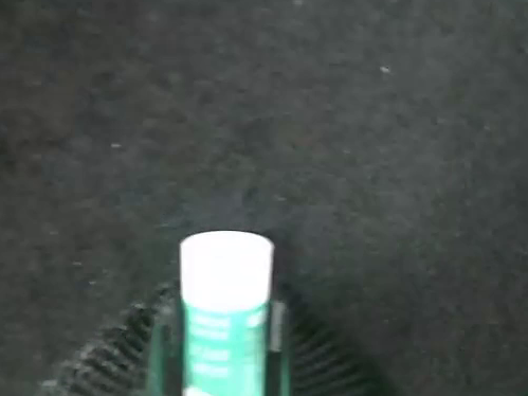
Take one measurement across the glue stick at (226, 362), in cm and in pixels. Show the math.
True size ≈ 1.9 cm
Edge pixels: (184, 362), (264, 362)
Size in the image = 264 - 184 = 80 px
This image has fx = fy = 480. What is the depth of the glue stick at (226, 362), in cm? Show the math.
Distance from the camera = focal length · true size / size in the image = 480 · 1.9 / 80 = 11.4 cm
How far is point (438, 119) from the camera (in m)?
0.111
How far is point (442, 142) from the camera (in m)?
0.112
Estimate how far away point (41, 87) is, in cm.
11.0
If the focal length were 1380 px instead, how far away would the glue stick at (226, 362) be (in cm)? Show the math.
Distance from the camera = focal length · true size / size in the image = 1380 · 1.9 / 80 = 32.8 cm
